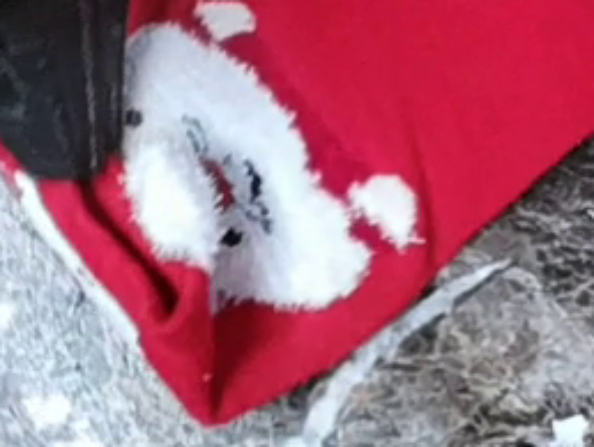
> Is the surface at (x=54, y=249) less than 280 mm from the camera?
yep
> Looking at this photo, what's the depth of the surface at (x=229, y=319)? (in millimetres)
133 mm
> From this vantage point, how far off is the surface at (x=341, y=183)? (in millimetres)
136 mm
> How far away does the surface at (x=579, y=63) sit from the point where this was shot? (in millimetres)
136 mm
> what depth is the surface at (x=353, y=422) at
(in millimetres)
131 mm
> Taking depth into account, what's the distance between the surface at (x=229, y=319) and the surface at (x=579, y=63)? (in millimetres)
77 mm
> What's the range from the camera to the surface at (x=459, y=404)? (in millimetres)
129 mm
> The surface at (x=346, y=362) is how far from the camera? (in millimetres)
133 mm
